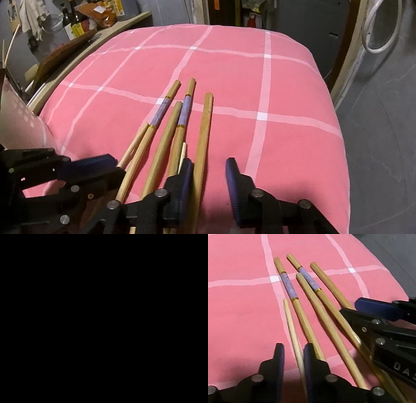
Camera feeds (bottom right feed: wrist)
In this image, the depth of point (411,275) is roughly 61.0 centimeters.
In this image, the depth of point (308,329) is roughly 13.7 centimeters.
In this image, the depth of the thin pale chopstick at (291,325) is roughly 13.7 centimeters.
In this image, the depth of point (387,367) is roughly 8.9 centimeters.
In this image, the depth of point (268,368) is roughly 8.9 centimeters.
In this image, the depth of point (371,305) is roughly 16.3 centimeters.
